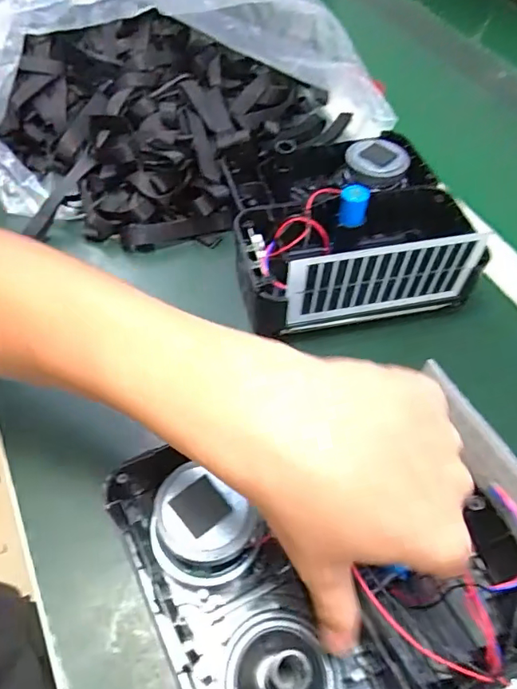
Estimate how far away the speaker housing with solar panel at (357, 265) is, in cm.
42.1
